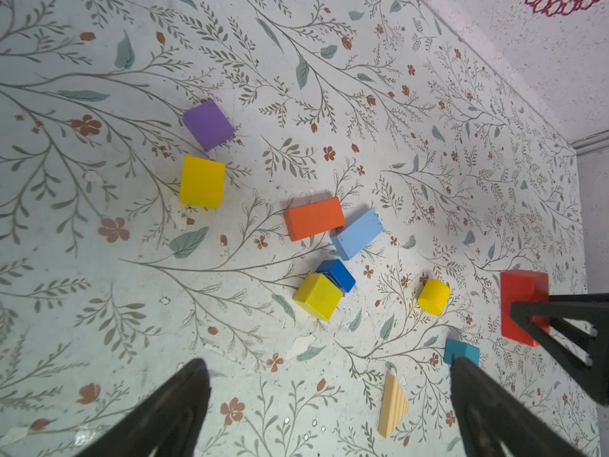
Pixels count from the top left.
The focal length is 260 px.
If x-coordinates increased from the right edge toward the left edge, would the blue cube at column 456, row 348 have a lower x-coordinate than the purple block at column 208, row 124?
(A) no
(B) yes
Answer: (B) yes
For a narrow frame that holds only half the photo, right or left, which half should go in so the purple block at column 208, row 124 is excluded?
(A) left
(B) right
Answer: (B) right
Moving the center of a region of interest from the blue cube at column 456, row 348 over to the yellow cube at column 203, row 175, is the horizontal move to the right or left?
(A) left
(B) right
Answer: (A) left
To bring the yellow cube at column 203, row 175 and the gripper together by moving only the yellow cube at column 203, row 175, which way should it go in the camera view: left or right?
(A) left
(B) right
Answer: (B) right
